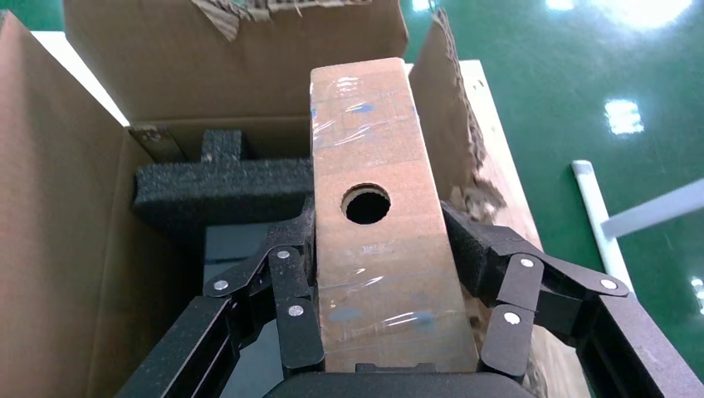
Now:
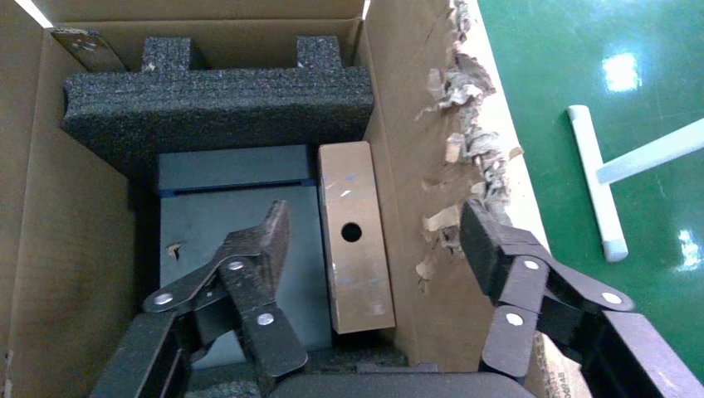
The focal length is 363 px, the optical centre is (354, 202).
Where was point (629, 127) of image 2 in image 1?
[632, 181]
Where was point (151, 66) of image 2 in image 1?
[209, 157]
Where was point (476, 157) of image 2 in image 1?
hidden
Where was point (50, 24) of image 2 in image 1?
[128, 123]
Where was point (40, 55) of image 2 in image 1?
[121, 150]
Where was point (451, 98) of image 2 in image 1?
[470, 211]
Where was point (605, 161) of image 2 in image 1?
[611, 214]
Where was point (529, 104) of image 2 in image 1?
[534, 159]
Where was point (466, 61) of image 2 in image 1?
[483, 183]
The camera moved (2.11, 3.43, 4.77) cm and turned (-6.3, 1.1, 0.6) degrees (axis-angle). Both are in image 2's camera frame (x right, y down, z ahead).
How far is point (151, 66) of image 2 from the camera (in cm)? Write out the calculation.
In image 1: (209, 157)
Lens distortion: small
With the camera's turn undone = (209, 157) rotated by (6.3, -1.1, -0.6) degrees = (197, 117)
Parallax in y = 117 - 66 = 51 px
Pixels from centre = 117 - 202 = -85 px
Depth = (focal length × move down - pixels from centre × move ahead) / parallax = (363 × 3.43 - (-85) × 4.77) / 51 = (1245.09 - (-405.45)) / 51 = 1650.54 / 51 = 32.4 cm
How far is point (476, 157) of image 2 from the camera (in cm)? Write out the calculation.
In image 1: hidden, so can't triangulate
Depth ≈ 17.9 cm
